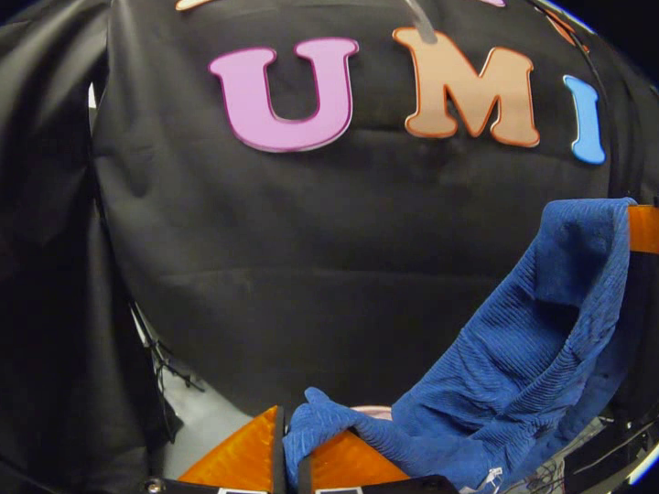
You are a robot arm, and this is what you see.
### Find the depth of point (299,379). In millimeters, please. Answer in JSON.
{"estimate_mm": 747}

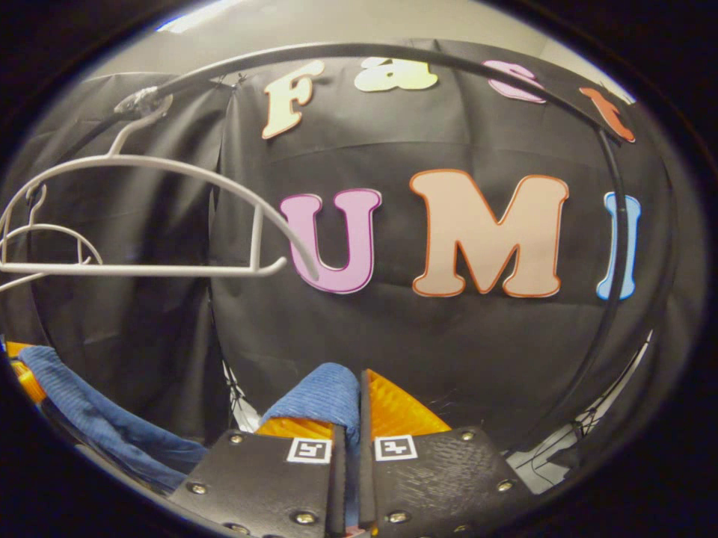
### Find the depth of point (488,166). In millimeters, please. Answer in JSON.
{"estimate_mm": 405}

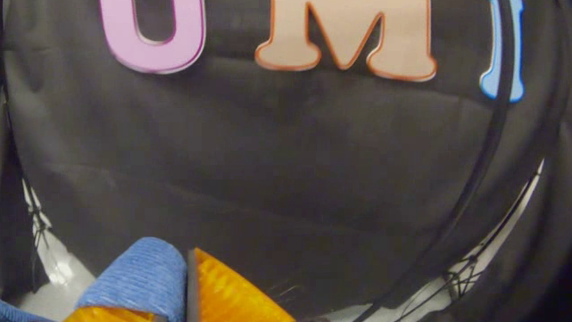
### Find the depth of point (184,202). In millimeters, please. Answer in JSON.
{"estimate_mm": 588}

